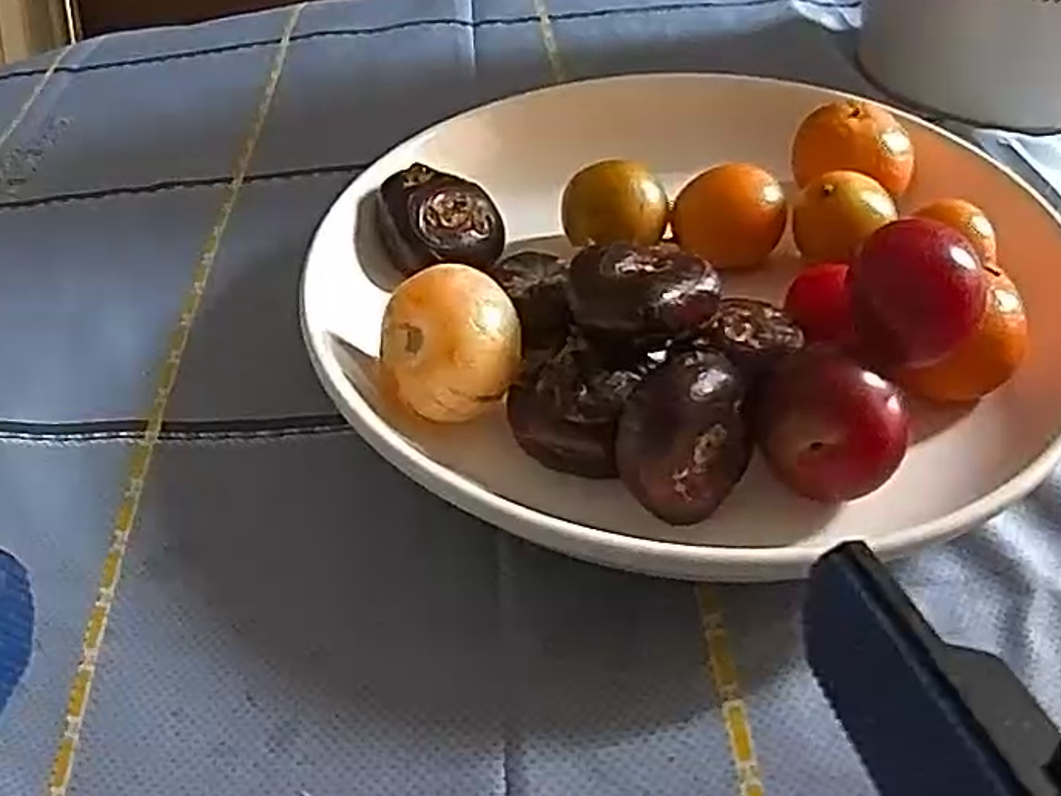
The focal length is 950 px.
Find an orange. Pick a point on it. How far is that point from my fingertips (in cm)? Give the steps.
Where the fingertips would meet: pixel (412, 538), depth ≈ 13.1 cm
Orange: pixel (733, 212), depth ≈ 30.1 cm
Ahead = object depth - fingertip depth = 30.1 - 13.1 = 17.0 cm
Right of the fingertips ≈ 10.6 cm
Down from the fingertips ≈ -6.1 cm
Total distance = sqrt(ahead^2 + right^2 + down^2) = sqrt(17.0^2 + 10.6^2 + (-6.1)^2) = 20.9 cm
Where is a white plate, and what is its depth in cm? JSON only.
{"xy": [972, 462], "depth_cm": 22.6}
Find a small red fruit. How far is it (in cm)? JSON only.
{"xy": [921, 273], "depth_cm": 21.1}
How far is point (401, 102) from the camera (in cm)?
47.9
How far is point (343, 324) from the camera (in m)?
0.283
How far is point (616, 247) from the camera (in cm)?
25.8
